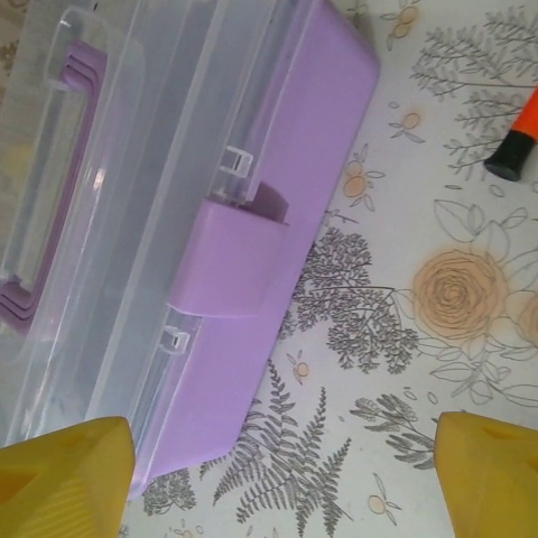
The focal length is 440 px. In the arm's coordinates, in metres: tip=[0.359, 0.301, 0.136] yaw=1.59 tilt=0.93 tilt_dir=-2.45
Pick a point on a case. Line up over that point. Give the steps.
Case: pixel (287, 135)
Spot straight below the gripper: (466, 401)
Gap right in the image ≈ -0.045 m
Gap up in the image ≈ 0.115 m
Image right, in the arm's axes = (cos(yaw), sin(yaw)) = (cos(1.59), sin(1.59)) = (-0.019, 1.000)
Image up, in the arm's axes = (-sin(yaw), cos(yaw)) = (-1.000, -0.019)
Move = gap right × image right + gap up × image up = -0.045 × (-0.019, 1.000) + 0.115 × (-1.000, -0.019) = (-0.114, -0.047) m
New position = tip + move = (0.359, 0.301) + (-0.114, -0.047) = (0.245, 0.254) m
Length of the move = √((-0.114)² + (-0.047)²) = 0.123 m
Lined up to begin with (within 0.02 m)? 0.123 ≥ 0.02, so no
